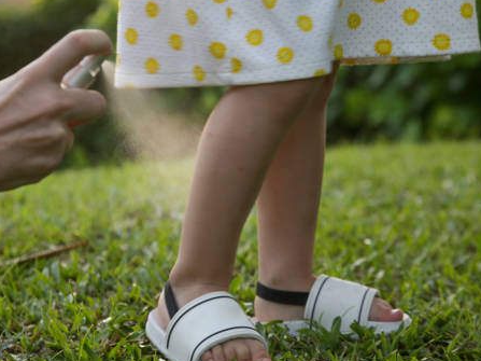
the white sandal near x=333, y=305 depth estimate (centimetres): 99.8
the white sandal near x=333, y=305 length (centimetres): 15.5
